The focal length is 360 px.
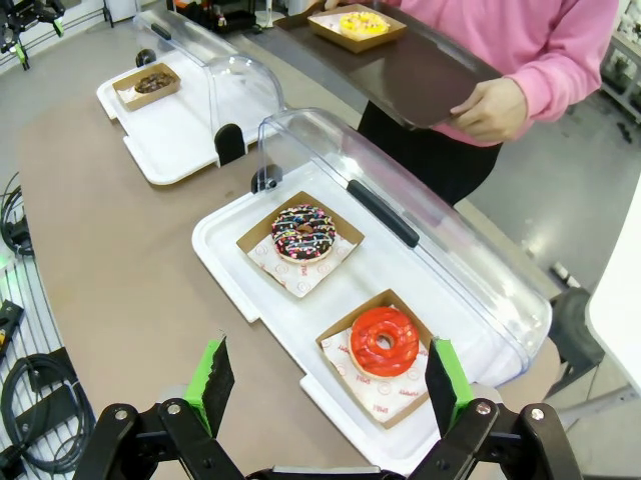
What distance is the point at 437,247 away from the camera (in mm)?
334

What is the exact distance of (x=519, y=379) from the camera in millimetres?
460

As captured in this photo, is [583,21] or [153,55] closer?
[583,21]

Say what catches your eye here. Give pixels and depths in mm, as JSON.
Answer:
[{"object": "red donut", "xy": [384, 342], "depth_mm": 451}]

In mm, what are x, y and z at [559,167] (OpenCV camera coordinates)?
(1717, -579, 2178)

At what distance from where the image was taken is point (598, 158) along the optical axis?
7.717ft

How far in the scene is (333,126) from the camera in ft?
1.478

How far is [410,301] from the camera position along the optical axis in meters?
0.513

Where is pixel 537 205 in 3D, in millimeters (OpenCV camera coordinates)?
(1325, -259, 1942)

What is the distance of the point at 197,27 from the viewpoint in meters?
0.588

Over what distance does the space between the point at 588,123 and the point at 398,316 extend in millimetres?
3518

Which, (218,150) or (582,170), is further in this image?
(582,170)

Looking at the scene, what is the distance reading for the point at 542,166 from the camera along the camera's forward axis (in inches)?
84.55

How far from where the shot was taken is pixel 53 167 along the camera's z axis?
608 millimetres

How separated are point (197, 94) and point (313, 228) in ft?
1.568

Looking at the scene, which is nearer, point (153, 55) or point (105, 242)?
point (105, 242)

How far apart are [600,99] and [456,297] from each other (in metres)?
4.316

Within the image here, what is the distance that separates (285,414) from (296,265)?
210 millimetres
